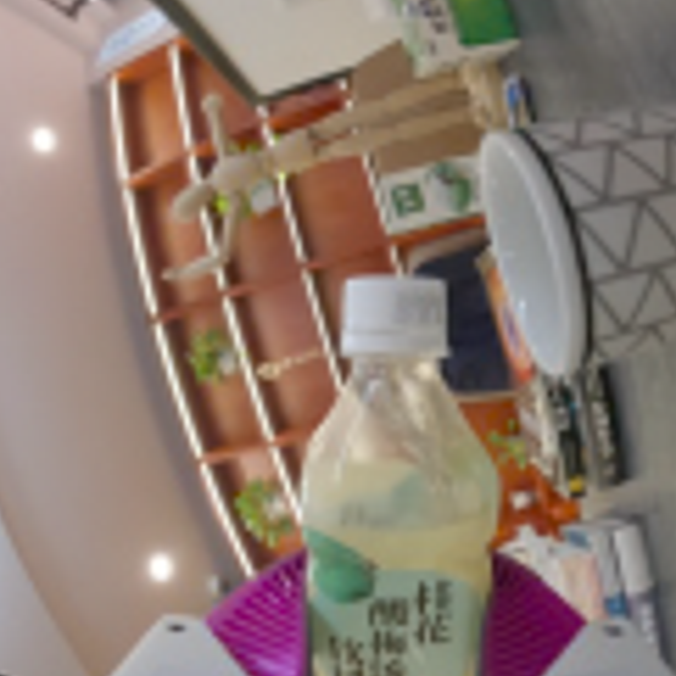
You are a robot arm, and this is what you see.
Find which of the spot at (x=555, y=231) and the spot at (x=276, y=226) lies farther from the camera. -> the spot at (x=276, y=226)
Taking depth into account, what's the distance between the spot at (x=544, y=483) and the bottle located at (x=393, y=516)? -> approximately 2.69 m
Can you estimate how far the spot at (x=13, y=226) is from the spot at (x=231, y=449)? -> approximately 1.62 m
